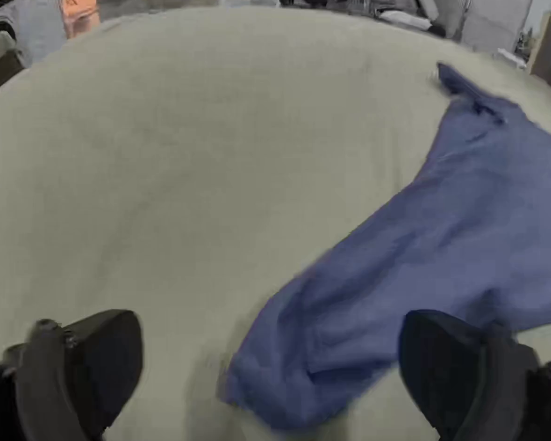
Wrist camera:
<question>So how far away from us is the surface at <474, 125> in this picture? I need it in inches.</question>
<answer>It's about 11.0 inches away.</answer>
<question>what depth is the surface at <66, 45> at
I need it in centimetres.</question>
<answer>It's 52.8 centimetres away.</answer>
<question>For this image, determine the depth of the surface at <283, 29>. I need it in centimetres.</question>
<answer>Roughly 51.3 centimetres from the viewpoint.</answer>
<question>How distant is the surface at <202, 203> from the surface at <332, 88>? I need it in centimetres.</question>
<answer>Around 24.4 centimetres.</answer>
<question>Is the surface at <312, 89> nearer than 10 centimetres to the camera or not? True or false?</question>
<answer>false</answer>
